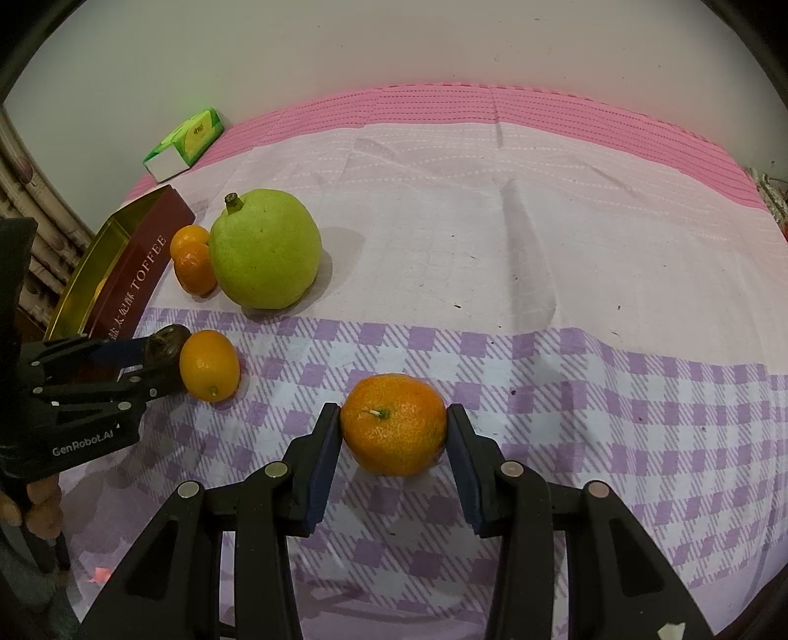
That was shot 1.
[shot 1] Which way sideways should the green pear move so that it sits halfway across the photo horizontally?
right

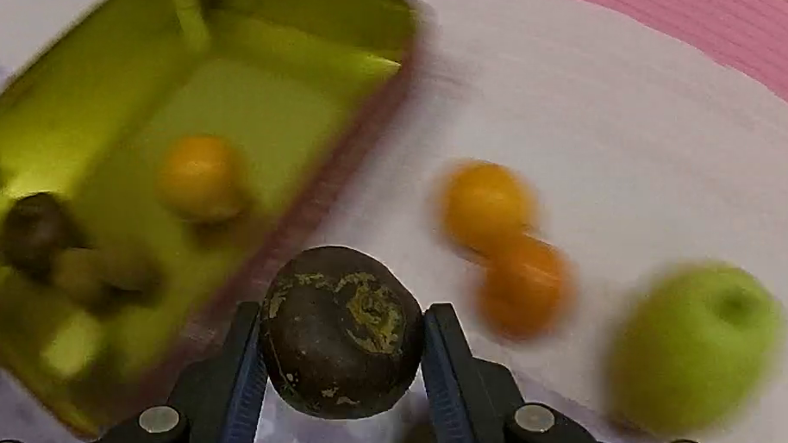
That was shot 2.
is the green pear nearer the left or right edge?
right

